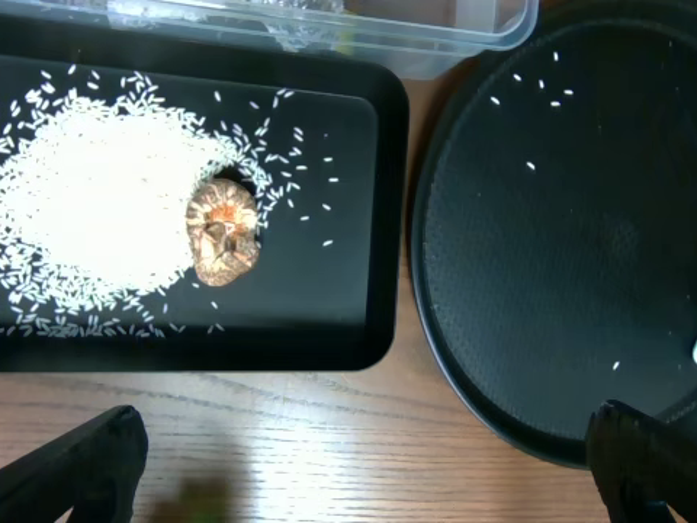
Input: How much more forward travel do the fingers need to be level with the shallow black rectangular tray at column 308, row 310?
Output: 20.5 cm
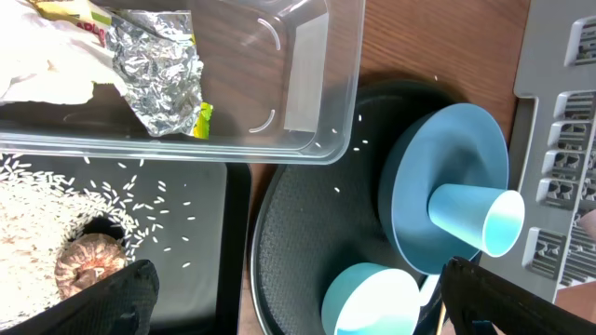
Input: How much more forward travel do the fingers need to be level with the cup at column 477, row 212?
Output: 20.1 cm
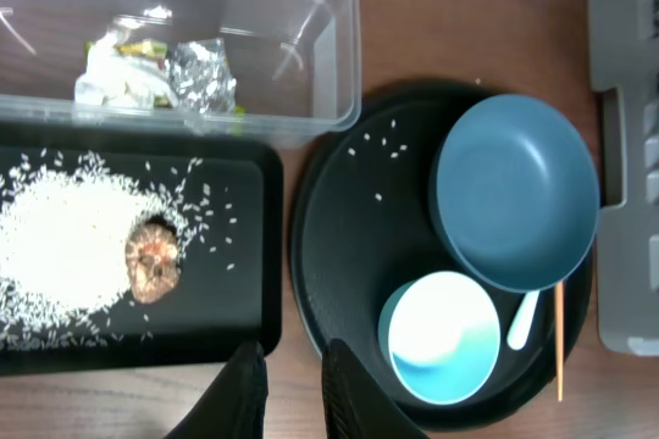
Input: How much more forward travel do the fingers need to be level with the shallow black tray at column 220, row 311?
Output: 21.6 cm
